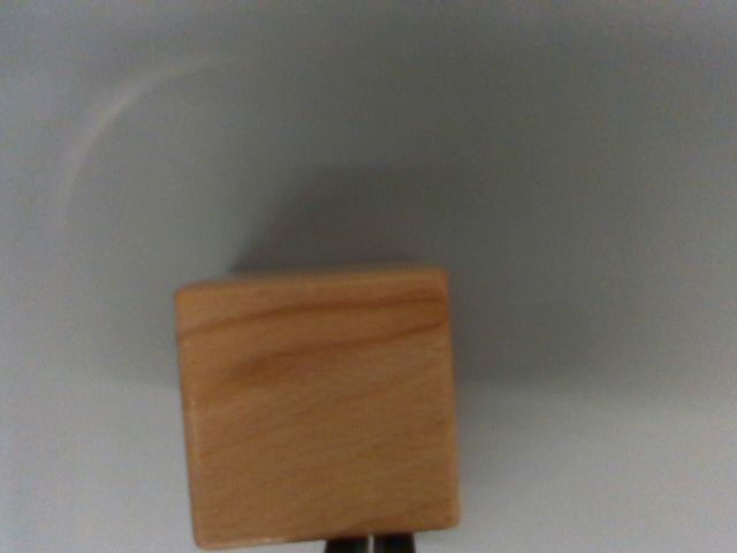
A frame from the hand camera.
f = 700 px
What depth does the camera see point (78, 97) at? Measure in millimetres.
149 mm

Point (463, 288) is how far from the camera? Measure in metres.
0.156 m

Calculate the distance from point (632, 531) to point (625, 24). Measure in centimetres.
11.3 cm

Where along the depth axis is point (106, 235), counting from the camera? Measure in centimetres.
15.2 cm

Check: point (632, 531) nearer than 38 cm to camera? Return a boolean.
True

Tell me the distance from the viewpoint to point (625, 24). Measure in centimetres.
15.2 cm

